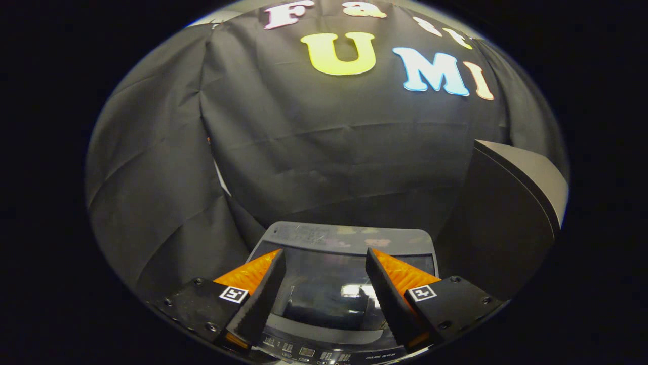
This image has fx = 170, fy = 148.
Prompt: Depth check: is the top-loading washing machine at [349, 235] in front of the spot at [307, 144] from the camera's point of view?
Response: Yes.

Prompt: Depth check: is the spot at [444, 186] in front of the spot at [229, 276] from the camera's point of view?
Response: No.

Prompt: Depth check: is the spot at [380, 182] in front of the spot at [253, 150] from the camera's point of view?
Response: No.

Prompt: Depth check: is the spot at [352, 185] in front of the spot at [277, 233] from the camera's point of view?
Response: No.

